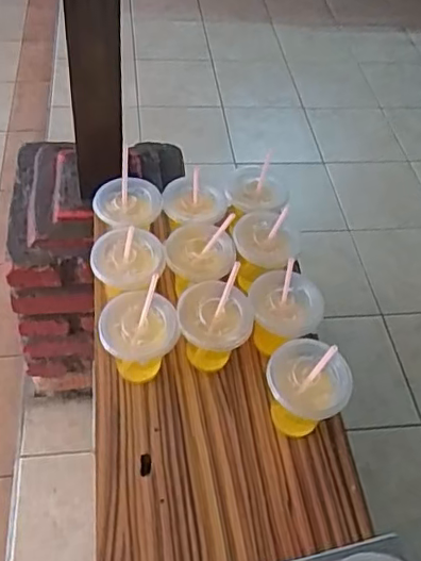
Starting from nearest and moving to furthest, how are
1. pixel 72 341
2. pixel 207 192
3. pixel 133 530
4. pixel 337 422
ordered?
pixel 133 530, pixel 337 422, pixel 207 192, pixel 72 341

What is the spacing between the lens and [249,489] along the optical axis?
0.713 meters

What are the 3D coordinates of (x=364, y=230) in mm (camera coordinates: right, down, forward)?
(448, -148, 1762)

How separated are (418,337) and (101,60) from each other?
105.9 centimetres

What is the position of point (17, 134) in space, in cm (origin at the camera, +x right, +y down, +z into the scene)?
(-64.7, -48.8, 197.5)

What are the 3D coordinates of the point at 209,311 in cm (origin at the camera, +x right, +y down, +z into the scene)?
(-0.1, 3.5, 72.6)

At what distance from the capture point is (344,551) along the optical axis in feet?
1.991

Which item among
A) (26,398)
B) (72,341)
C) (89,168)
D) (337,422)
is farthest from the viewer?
(26,398)

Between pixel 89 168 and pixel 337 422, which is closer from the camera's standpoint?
pixel 337 422

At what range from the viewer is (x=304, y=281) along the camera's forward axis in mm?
771

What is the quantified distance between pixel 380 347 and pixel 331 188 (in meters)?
0.568

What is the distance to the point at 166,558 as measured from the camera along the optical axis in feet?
2.160

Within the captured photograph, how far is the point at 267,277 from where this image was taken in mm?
763

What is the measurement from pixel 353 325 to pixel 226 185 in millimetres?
797

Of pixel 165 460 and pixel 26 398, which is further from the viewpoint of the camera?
pixel 26 398

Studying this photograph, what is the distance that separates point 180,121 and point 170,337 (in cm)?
144.6

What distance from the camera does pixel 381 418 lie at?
4.650ft

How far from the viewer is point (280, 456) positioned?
73.1cm

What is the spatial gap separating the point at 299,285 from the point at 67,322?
54.4cm

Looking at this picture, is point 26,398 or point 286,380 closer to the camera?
point 286,380

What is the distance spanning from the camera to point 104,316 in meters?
0.706

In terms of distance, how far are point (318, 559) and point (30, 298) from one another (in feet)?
2.223

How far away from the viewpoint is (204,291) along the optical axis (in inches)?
28.98
